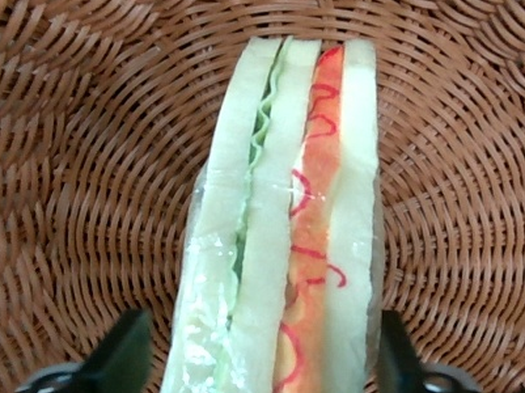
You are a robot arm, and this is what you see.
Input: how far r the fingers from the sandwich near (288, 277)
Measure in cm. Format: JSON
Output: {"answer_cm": 4.1}
